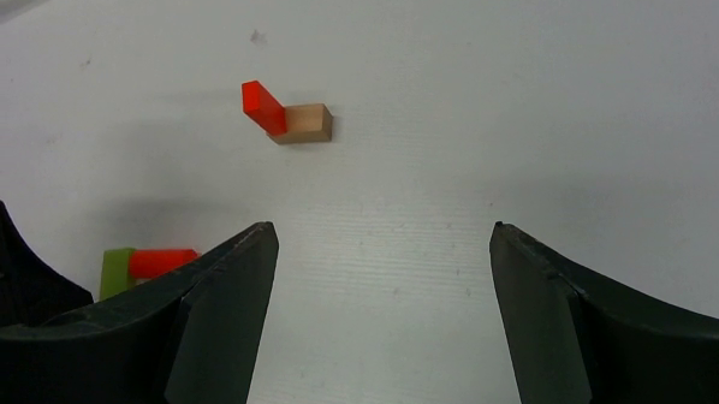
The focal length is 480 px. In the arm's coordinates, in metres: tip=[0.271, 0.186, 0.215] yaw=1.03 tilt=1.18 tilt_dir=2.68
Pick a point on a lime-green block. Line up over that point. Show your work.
Lime-green block: at (116, 280)
Spot straight below the gripper: (445, 285)
Offset right in the image: about -0.267 m
Offset up in the image: about 0.006 m
Image right, in the arm's axes = (cos(yaw), sin(yaw)) = (cos(1.03), sin(1.03)) = (0.515, 0.857)
Image up, in the arm's axes = (-sin(yaw), cos(yaw)) = (-0.857, 0.515)
Move = offset right * image right + offset up * image up = -0.267 * (0.515, 0.857) + 0.006 * (-0.857, 0.515) = (-0.143, -0.226) m
New position = tip + move = (0.271, 0.186) + (-0.143, -0.226) = (0.128, -0.040) m
Length of the move = sqrt((-0.143)^2 + (-0.226)^2) = 0.267 m
Lined up before the move (within 0.02 m)? 0.267 >= 0.02, so no
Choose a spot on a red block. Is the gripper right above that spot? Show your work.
Red block: at (262, 108)
Spot straight below the gripper: (445, 285)
Offset right in the image: about -0.122 m
Offset up in the image: about 0.124 m
Image right, in the arm's axes = (cos(yaw), sin(yaw)) = (cos(1.03), sin(1.03)) = (0.515, 0.857)
Image up, in the arm's axes = (-sin(yaw), cos(yaw)) = (-0.857, 0.515)
Move = offset right * image right + offset up * image up = -0.122 * (0.515, 0.857) + 0.124 * (-0.857, 0.515) = (-0.169, -0.041) m
New position = tip + move = (0.271, 0.186) + (-0.169, -0.041) = (0.102, 0.145) m
Length of the move = sqrt((-0.169)^2 + (-0.041)^2) = 0.174 m
Lined up (within 0.02 m)? 0.174 >= 0.02, so no
